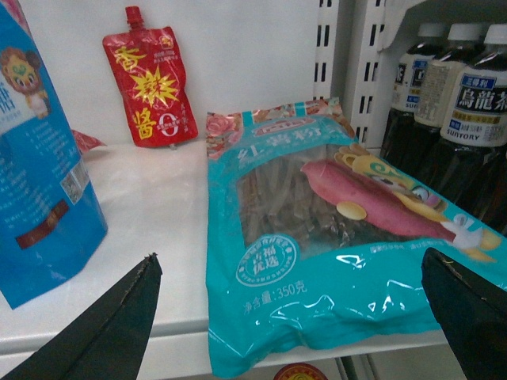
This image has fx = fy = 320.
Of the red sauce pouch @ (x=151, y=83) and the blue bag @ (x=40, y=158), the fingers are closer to the blue bag.
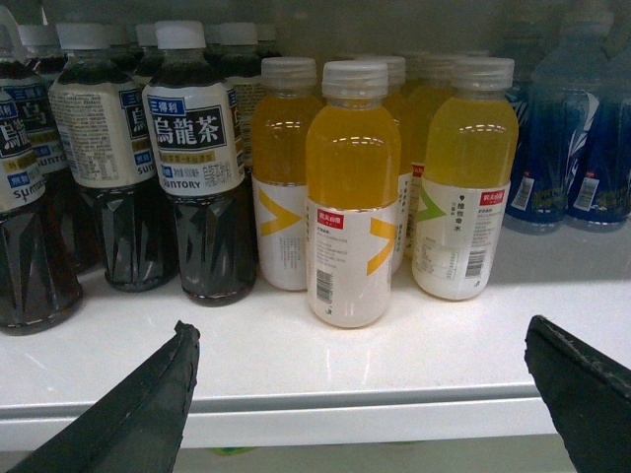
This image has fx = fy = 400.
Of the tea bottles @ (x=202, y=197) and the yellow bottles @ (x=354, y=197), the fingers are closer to the yellow bottles.
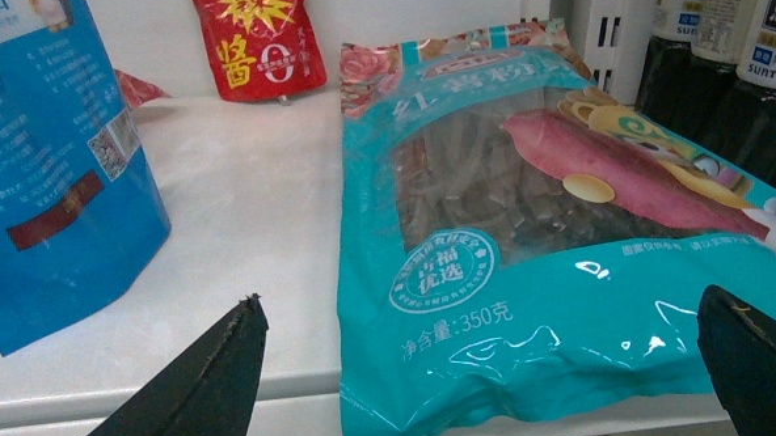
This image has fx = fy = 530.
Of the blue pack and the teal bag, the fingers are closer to the teal bag.
